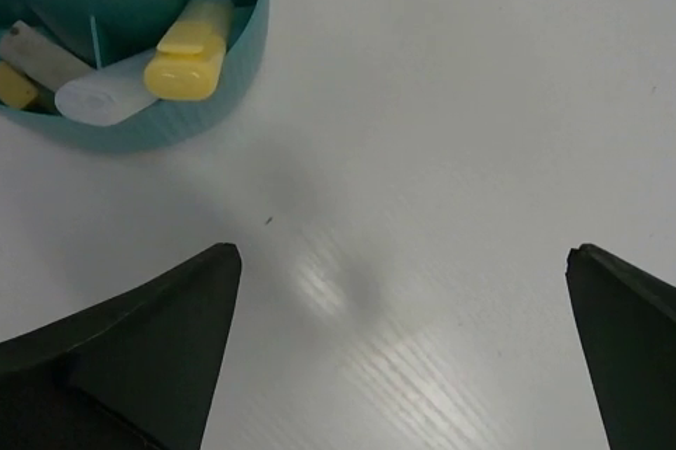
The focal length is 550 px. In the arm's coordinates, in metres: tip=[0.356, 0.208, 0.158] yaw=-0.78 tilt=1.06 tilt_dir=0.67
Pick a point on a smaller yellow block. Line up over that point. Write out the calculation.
Smaller yellow block: at (2, 79)
Where the gripper would land: (343, 271)
Gap right in the image ≈ -0.157 m
Gap up in the image ≈ 0.082 m
Image right, in the arm's axes = (cos(yaw), sin(yaw)) = (cos(-0.78), sin(-0.78)) = (0.711, -0.703)
Image up, in the arm's axes = (-sin(yaw), cos(yaw)) = (0.703, 0.711)
Move = gap right · image right + gap up · image up = -0.157 · (0.711, -0.703) + 0.082 · (0.703, 0.711) = (-0.054, 0.169) m
Goal = tip + move = (0.356, 0.208) + (-0.054, 0.169) = (0.302, 0.377) m
Length of the move = √((-0.054)² + 0.169²) = 0.177 m
Lined up to begin with (within 0.02 m)? 0.177 ≥ 0.02, so no
